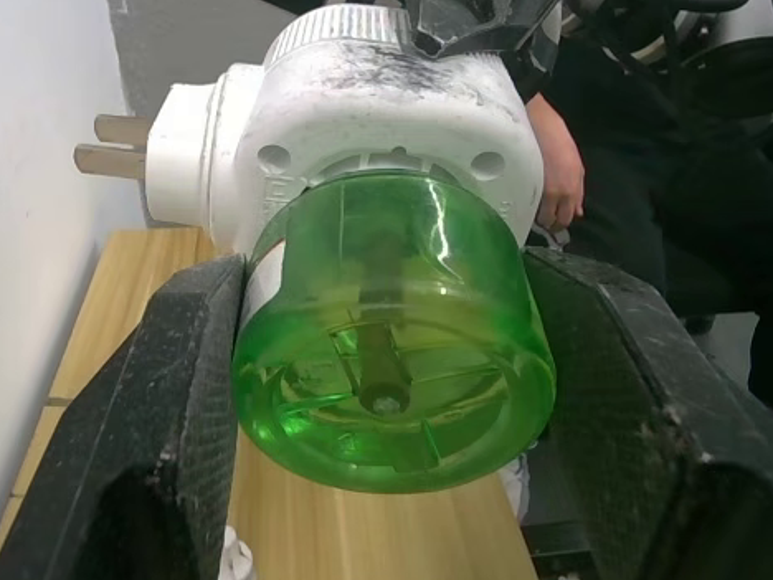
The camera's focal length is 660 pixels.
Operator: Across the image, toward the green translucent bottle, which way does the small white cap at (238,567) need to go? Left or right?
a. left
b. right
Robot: b. right
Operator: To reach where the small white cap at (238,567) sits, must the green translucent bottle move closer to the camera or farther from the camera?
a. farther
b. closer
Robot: a. farther
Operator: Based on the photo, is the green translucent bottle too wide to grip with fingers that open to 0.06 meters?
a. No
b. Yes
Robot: a. No
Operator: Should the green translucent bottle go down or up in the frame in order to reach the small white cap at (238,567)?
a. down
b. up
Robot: a. down
